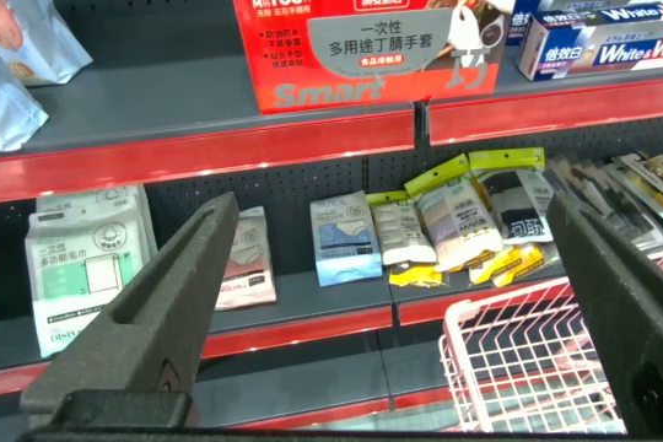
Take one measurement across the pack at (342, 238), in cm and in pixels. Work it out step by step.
True size ~ 11.3 cm
Edge pixels: (314, 244), (374, 232)
Size in pixels = sqrt((374 - 314)**2 + (244 - 232)**2) = 61 px
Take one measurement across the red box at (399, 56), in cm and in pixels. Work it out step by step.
True size ~ 22.5 cm
Edge pixels: (247, 56), (501, 56)
Size in pixels = 501 - 247 = 254 px
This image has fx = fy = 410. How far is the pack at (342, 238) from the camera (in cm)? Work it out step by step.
Depth = focal length * true size / size in pixels = 410 * 11.3 / 61 = 76.0 cm
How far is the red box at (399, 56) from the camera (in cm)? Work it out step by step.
Depth = focal length * true size / size in pixels = 410 * 22.5 / 254 = 36.3 cm
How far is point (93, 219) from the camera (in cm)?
70.2
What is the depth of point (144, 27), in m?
0.530
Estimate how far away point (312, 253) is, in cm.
78.4
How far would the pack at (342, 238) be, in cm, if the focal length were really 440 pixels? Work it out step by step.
Depth = focal length * true size / size in pixels = 440 * 11.3 / 61 = 81.5 cm
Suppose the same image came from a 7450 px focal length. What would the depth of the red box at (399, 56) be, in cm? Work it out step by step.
Depth = focal length * true size / size in pixels = 7450 * 22.5 / 254 = 659.9 cm
